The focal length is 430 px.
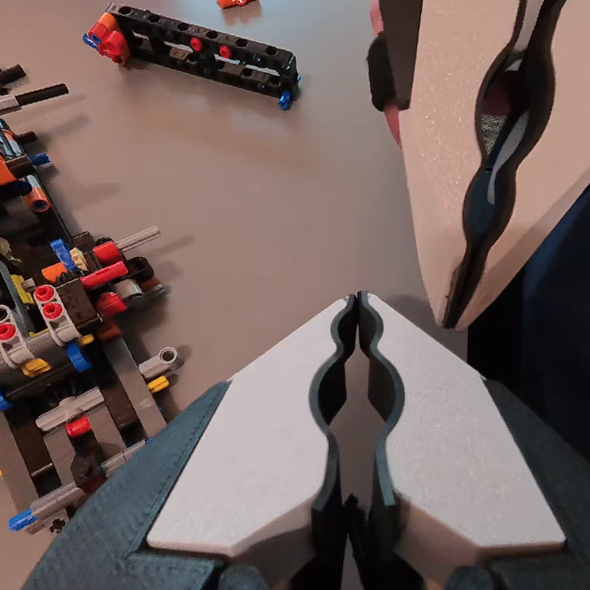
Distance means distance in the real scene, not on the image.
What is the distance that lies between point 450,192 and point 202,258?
12.9cm

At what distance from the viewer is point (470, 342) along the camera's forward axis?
192 millimetres

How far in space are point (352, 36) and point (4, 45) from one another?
0.198 m

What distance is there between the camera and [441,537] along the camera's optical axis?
59 mm

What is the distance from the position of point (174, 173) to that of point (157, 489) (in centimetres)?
19.6

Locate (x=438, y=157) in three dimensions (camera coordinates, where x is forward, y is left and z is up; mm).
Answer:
(123, -42, 38)

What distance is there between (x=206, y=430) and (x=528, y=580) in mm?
59

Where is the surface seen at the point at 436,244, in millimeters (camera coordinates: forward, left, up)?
(128, -44, 14)

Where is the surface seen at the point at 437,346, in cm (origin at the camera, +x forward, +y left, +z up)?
(10.1, -3.6, -1.3)

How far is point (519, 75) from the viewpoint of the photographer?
0.139 meters

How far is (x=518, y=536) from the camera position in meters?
0.056

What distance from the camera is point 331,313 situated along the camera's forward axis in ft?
0.394

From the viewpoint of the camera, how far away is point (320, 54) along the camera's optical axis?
276 millimetres

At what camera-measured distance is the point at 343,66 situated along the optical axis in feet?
0.890

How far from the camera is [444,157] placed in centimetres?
12.2

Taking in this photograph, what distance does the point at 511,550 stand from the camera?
55mm
